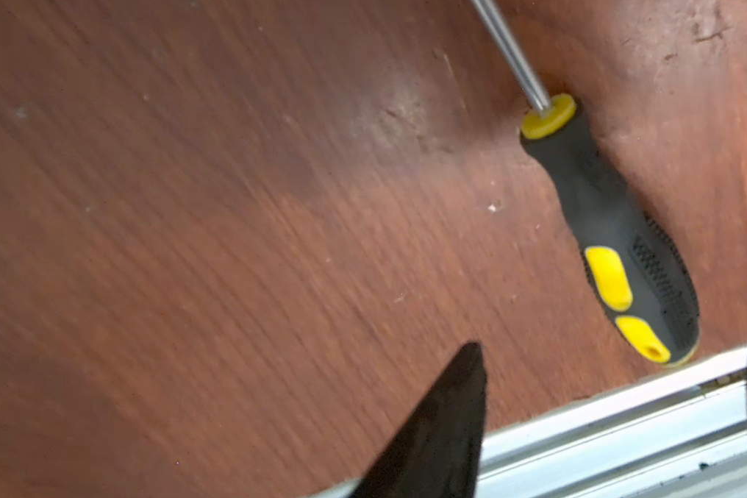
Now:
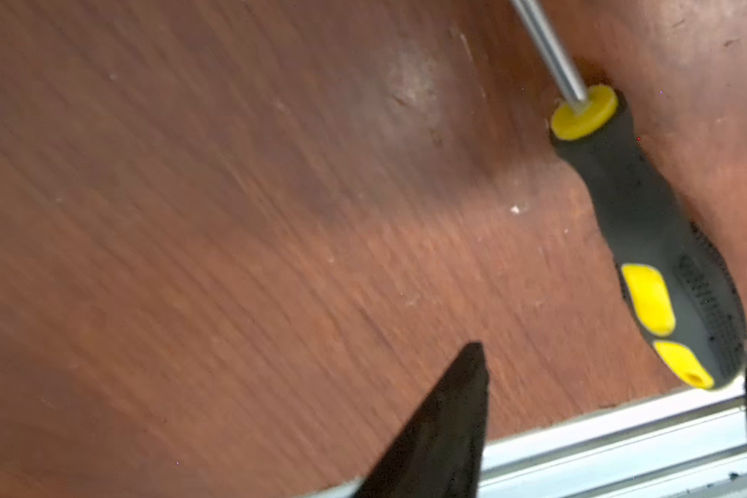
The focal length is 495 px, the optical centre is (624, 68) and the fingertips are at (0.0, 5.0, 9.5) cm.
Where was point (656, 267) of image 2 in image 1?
[613, 247]
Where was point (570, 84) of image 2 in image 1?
[536, 92]
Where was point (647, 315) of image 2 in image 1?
[608, 293]
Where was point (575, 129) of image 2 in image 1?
[540, 130]
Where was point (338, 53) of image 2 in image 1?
[340, 73]
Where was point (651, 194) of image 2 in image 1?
[607, 184]
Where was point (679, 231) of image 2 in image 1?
[634, 218]
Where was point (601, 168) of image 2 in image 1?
[564, 163]
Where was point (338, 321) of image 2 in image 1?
[333, 318]
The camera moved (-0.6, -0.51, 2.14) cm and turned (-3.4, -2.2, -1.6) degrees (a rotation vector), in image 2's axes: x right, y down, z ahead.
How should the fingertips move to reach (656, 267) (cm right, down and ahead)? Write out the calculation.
Same point in image 1: (613, 247)
Lens distortion: small
With the camera's turn undone = (613, 247) rotated by (3.4, 2.2, 1.6) degrees = (628, 214)
Parallax in y = 214 − 267 = -53 px
Pixels from centre = 214 − 68 = 146 px
Depth = (focal length × move down − pixels from centre × move ahead) ÷ parallax = (495 × (-0.51) − 146 × 2.14) ÷ (-53) = (-252.45 − 312.44) ÷ (-53) = -564.89 ÷ (-53) = 10.7 cm
Right of the camera ≈ 0.7 cm
Down from the camera ≈ 4.0 cm
From the fingertips = (right, down, depth) − fingertips = (0.7, 4.0, 10.7) − (0.0, 5.0, 9.5) = (0.7, -1.0, 1.2) cm
Between the fingers? maybe
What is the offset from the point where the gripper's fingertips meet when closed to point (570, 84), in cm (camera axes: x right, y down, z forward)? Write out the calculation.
Same point in image 1: (536, 92)
Lens distortion: small
With the camera's turn undone = (536, 92) rotated by (3.4, 2.2, 1.6) degrees = (555, 60)
Parallax in y = 60 − 84 = -24 px
Pixels from centre = 60 − 68 = -8 px
Depth = (focal length × move down − pixels from centre × move ahead) ÷ parallax = (495 × (-0.51) − (-8) × 2.14) ÷ (-24) = (-252.45 − (-17.12)) ÷ (-24) = -235.33 ÷ (-24) = 9.8 cm
Right of the camera = (x − centre x) × depth ÷ focal length = (570 − 624) × 9.8 ÷ 495 = -1.1 cm
Down from the camera = (y − centre y) × depth ÷ focal length = (84 − 68) × 9.8 ÷ 495 = 0.3 cm
From the fingertips = (right, down, depth) − fingertips = (-1.1, 0.3, 9.8) − (0.0, 5.0, 9.5) = (-1.1, -4.7, 0.3) cm
Between the fingers? no
